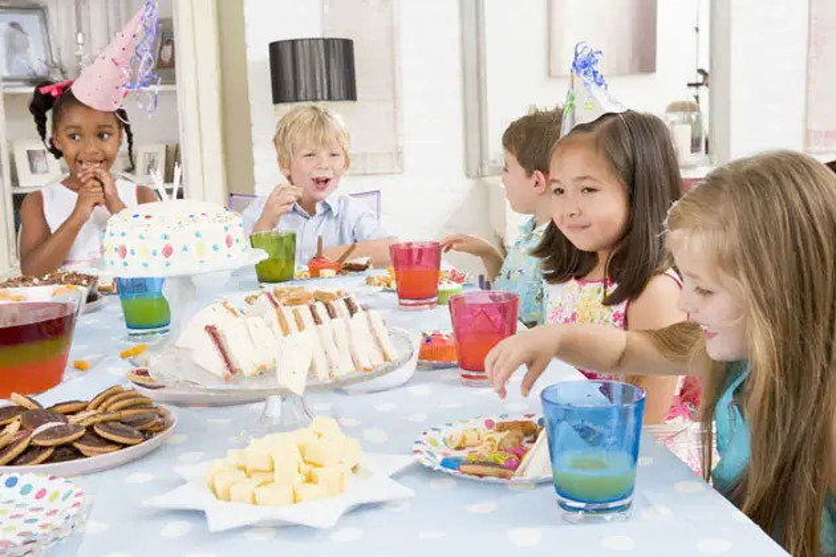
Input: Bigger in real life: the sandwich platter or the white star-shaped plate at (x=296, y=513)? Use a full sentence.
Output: Of the sandwich platter and the white star-shaped plate at (x=296, y=513), the bigger one in real life is the sandwich platter.
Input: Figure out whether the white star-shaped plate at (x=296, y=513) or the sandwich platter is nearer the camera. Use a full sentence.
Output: Depth-wise, of the sandwich platter and the white star-shaped plate at (x=296, y=513), the nearer is the white star-shaped plate.
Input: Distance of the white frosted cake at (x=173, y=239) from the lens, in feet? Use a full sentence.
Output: The camera's distance to the white frosted cake at (x=173, y=239) comes out to 7.0 ft.
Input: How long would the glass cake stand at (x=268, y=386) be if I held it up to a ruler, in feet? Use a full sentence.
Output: The true length of the glass cake stand at (x=268, y=386), not its pixel size, is 1.0 ft.
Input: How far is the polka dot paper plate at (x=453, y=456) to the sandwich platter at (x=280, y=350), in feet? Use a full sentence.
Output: The real-world distance between the polka dot paper plate at (x=453, y=456) and the sandwich platter at (x=280, y=350) is approximately 0.8 ft.
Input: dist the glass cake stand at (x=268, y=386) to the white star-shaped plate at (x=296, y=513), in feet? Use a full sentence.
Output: distance from the glass cake stand at (x=268, y=386) to the white star-shaped plate at (x=296, y=513) is roughly 0.8 ft
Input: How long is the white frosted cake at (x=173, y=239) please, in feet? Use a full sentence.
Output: The actual length of the white frosted cake at (x=173, y=239) is close to 0.7 ft.
